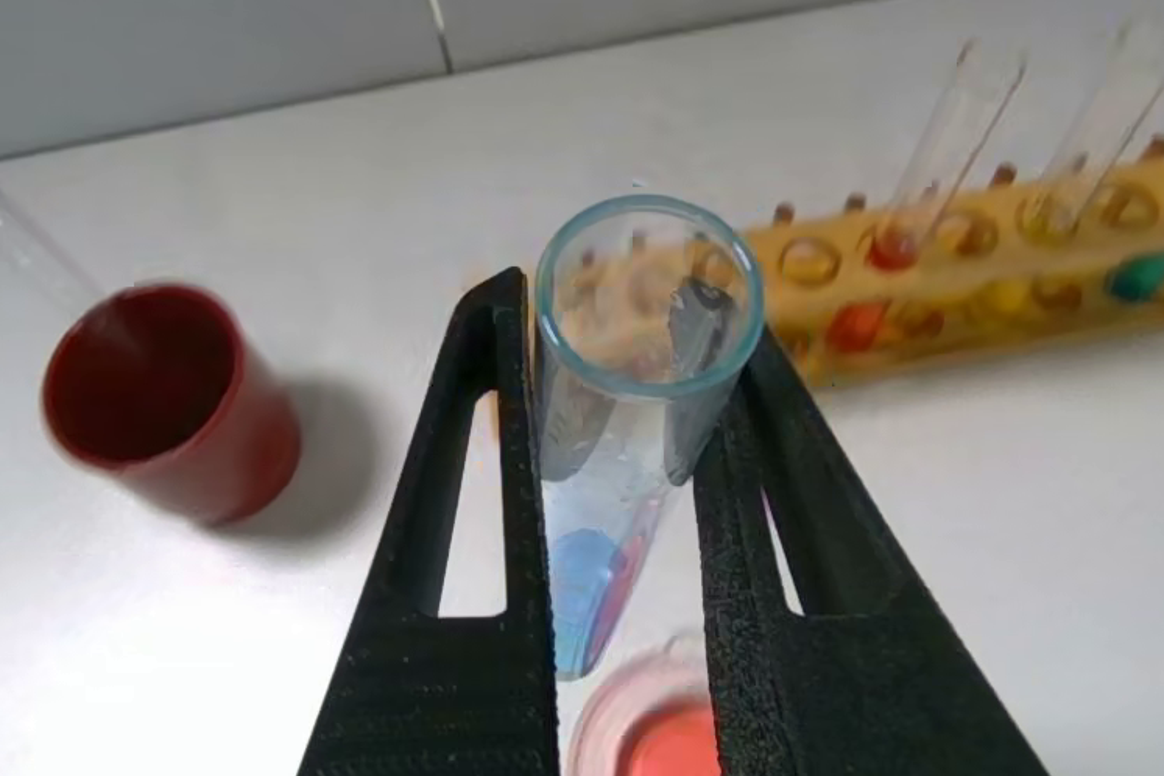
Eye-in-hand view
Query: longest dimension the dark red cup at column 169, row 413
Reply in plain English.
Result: It's 111 mm long.
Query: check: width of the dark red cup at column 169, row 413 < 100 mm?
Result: Yes
